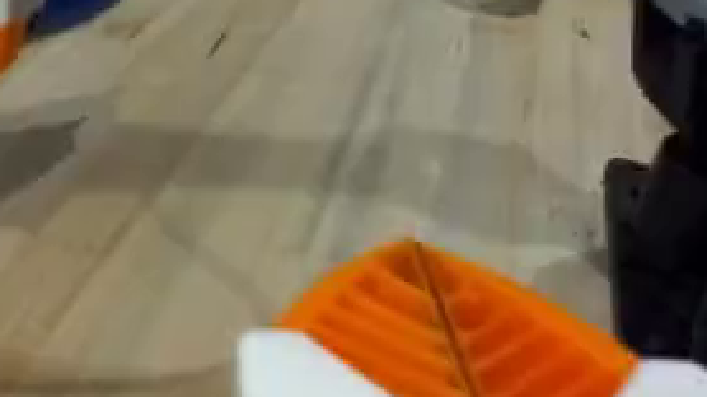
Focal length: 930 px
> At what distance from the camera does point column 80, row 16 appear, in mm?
443 millimeters
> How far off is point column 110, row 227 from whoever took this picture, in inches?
18.3 inches
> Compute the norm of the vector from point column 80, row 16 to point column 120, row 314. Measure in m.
0.149 meters
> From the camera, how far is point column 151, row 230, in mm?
471 millimeters
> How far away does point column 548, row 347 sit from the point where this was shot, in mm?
144 millimeters
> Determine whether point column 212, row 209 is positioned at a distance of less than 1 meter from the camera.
Yep
